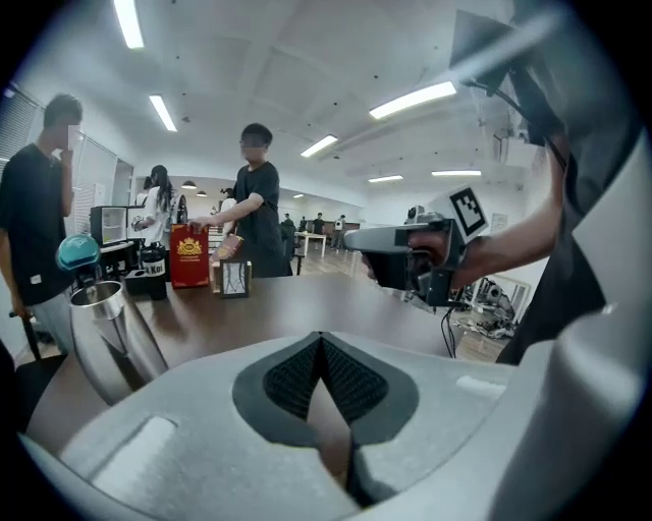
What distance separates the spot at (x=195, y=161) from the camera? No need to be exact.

I'd estimate 290 centimeters.

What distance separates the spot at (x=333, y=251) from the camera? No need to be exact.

I'd estimate 607 centimeters.

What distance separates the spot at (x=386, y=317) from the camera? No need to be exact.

I'd estimate 54 centimeters.

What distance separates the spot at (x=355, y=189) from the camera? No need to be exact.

I'd estimate 565 centimeters.

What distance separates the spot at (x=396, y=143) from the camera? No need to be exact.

I'd estimate 311 centimeters.

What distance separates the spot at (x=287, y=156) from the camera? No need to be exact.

I'd estimate 412 centimeters.

